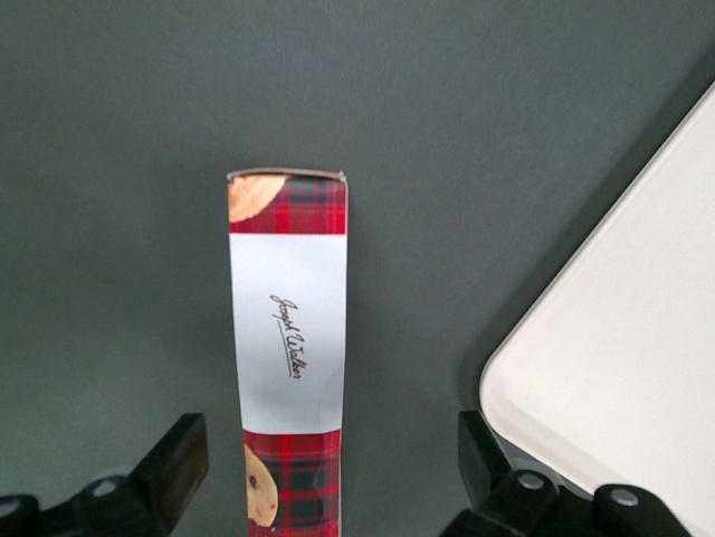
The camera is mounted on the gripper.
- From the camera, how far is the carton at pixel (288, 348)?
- 0.15 m
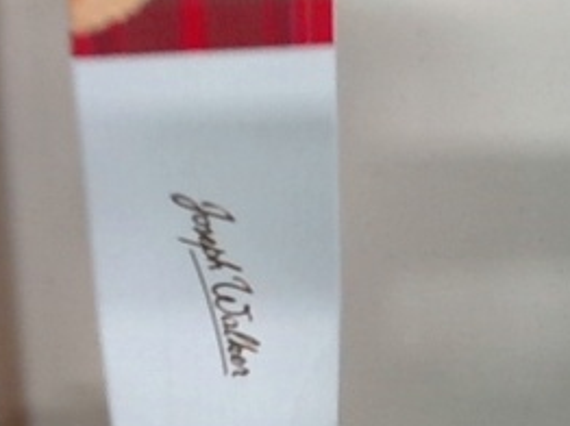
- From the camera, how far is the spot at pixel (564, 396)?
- 0.23 m
